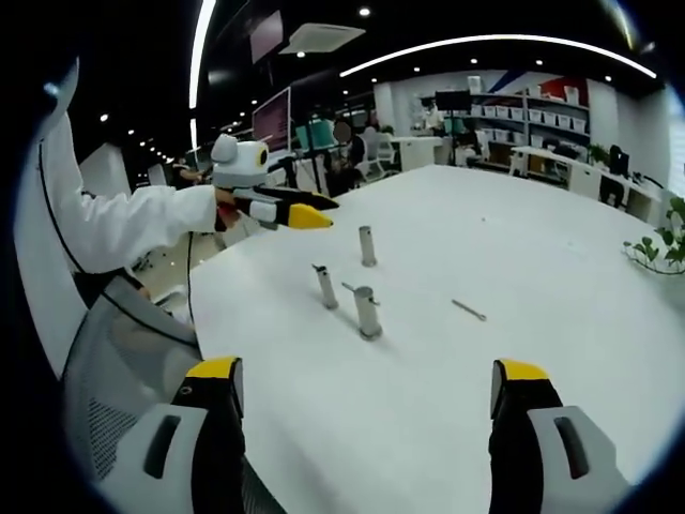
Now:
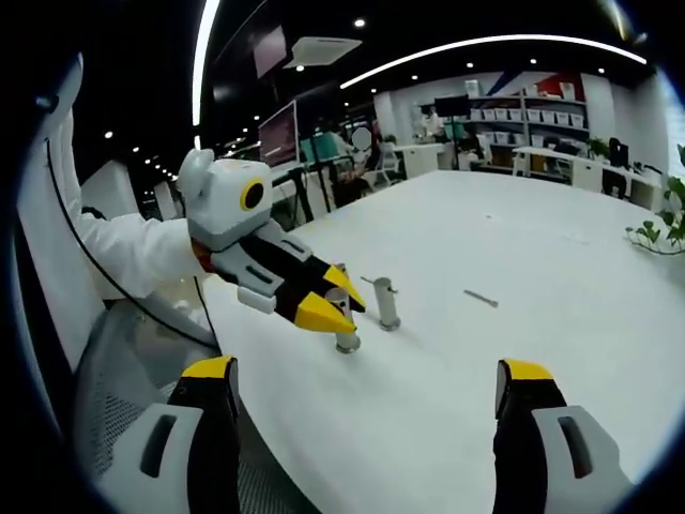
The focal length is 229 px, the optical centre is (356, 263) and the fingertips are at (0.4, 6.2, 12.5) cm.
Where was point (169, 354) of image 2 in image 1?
[150, 356]
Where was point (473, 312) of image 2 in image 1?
[459, 324]
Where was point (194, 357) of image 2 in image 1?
[175, 357]
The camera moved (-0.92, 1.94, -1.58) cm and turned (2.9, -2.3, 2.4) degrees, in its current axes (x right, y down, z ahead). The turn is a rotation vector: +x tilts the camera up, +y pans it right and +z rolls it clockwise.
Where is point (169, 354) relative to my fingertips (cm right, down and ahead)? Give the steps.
Same point in image 1: (150, 356)
Lens distortion: too large to triangulate
Depth ≈ 20.3 cm
Right of the camera ≈ -24.2 cm
Down from the camera ≈ 11.9 cm
Offset = (right, down, depth) - fingertips = (-24.2, 11.9, 20.3) - (0.4, 6.2, 12.5) = (-24.6, 5.7, 7.8) cm
Would closing now pinch that exact spot? no
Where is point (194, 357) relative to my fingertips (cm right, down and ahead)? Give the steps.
Same point in image 1: (175, 357)
Lens distortion: too large to triangulate
Depth ≈ 24.1 cm
Right of the camera ≈ -22.8 cm
Down from the camera ≈ 13.2 cm
Offset = (right, down, depth) - fingertips = (-22.8, 13.2, 24.1) - (0.4, 6.2, 12.5) = (-23.2, 7.0, 11.6) cm
Would closing now pinch that exact spot? no
